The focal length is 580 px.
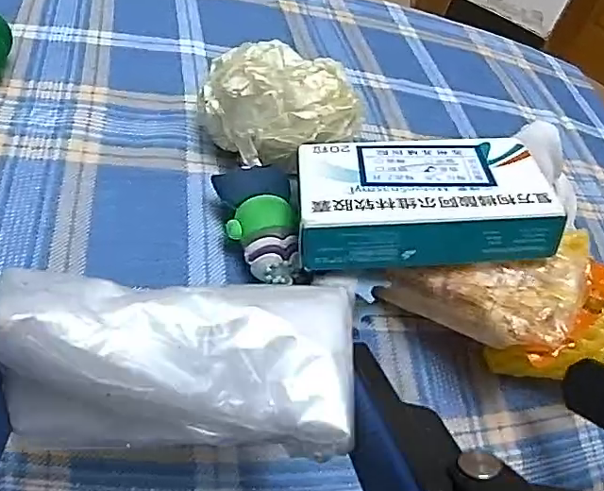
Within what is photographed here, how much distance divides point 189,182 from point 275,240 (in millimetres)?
49

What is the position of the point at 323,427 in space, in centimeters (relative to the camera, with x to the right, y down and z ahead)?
(0.5, 3.3, 10.3)

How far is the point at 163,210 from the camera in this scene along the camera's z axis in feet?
0.691

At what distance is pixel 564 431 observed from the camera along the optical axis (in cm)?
20.8

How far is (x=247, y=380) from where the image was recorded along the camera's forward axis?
0.341 ft

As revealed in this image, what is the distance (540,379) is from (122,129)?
20.1cm

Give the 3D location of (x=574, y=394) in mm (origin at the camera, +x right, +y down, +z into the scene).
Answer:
(97, 52, 183)

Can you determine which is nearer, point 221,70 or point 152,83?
point 221,70

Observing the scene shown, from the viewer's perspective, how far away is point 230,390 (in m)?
0.102

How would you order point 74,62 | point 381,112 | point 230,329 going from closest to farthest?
1. point 230,329
2. point 74,62
3. point 381,112

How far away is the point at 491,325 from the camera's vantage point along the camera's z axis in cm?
18.2

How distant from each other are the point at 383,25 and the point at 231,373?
0.322 meters

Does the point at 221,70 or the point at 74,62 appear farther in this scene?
the point at 74,62

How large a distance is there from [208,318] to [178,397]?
0.016m

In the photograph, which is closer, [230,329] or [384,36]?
[230,329]

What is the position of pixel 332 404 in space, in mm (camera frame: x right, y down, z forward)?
(6, 29, 105)

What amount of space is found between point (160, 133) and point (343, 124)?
0.249ft

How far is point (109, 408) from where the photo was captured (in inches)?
4.01

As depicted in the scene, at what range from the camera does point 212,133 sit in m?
0.229

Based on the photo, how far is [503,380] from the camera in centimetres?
21.4

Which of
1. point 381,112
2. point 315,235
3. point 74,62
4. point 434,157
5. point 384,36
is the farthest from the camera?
point 384,36

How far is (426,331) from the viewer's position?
0.216 meters

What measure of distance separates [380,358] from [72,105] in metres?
0.162
